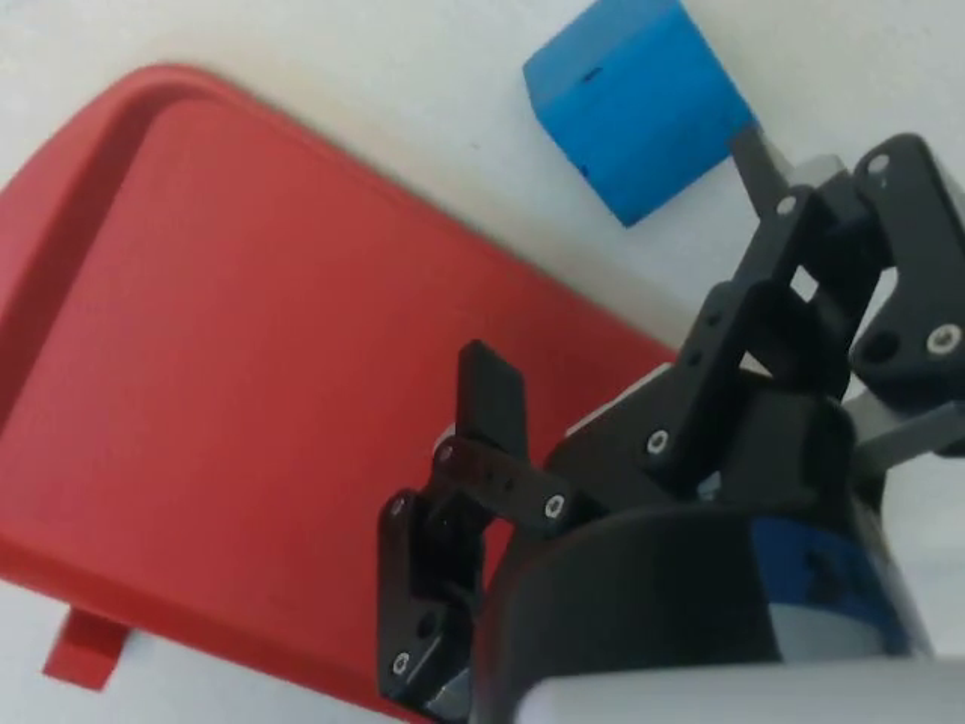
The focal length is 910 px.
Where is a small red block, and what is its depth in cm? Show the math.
Position in the image: (85, 647)
Edge pixels: (72, 683), (100, 618)
Apparent size = sqrt((100 - 72)^2 + (683 - 618)^2) = 71 px
Physical size ≈ 3.3 cm
Depth = focal length * physical size / apparent size = 910 * 3.3 / 71 = 42.3 cm
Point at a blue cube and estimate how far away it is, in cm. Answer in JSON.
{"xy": [641, 103], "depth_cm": 26.3}
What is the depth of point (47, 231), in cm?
30.5
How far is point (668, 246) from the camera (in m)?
0.347
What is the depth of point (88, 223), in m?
0.322
